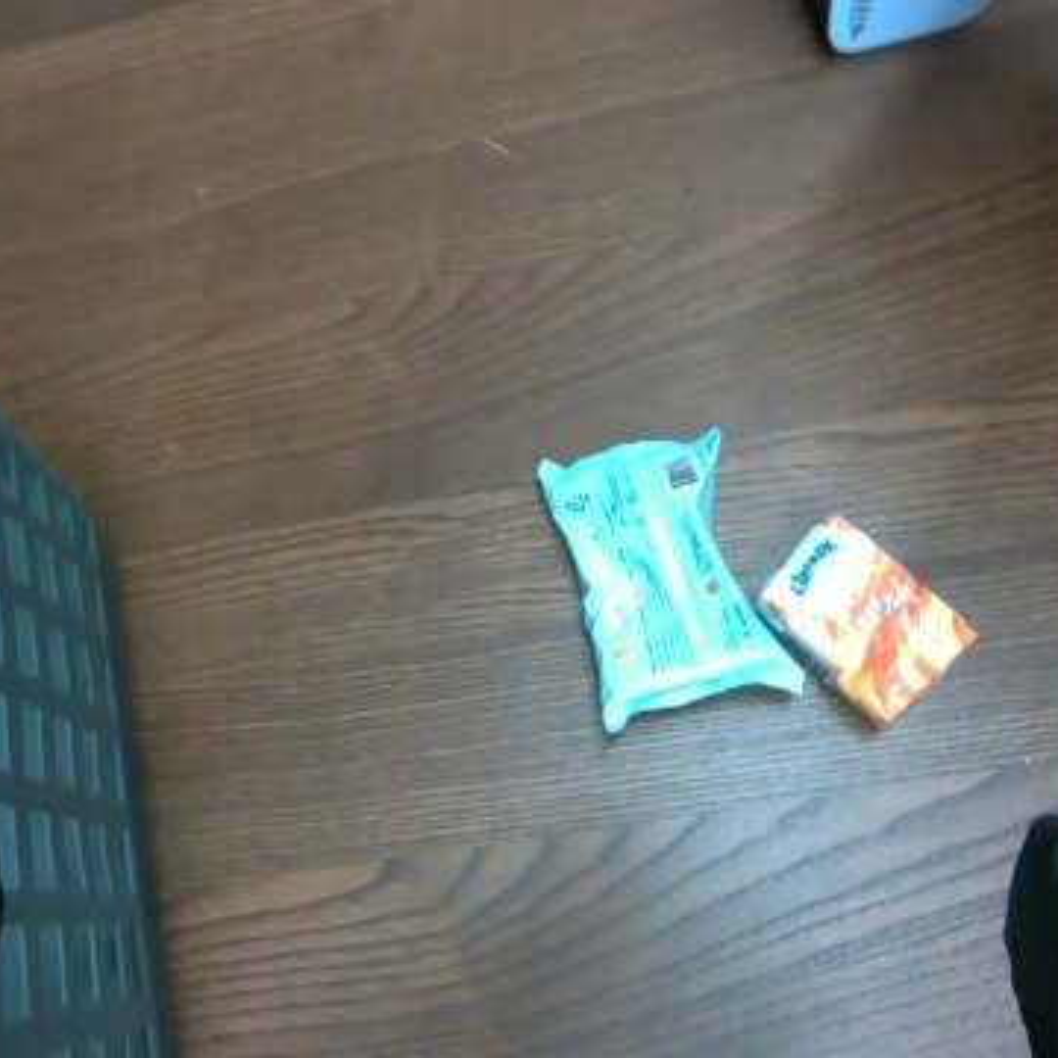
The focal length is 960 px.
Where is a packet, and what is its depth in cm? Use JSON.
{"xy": [683, 642], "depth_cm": 39.2}
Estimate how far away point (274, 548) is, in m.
0.47
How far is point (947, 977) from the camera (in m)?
0.36
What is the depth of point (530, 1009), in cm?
37.9
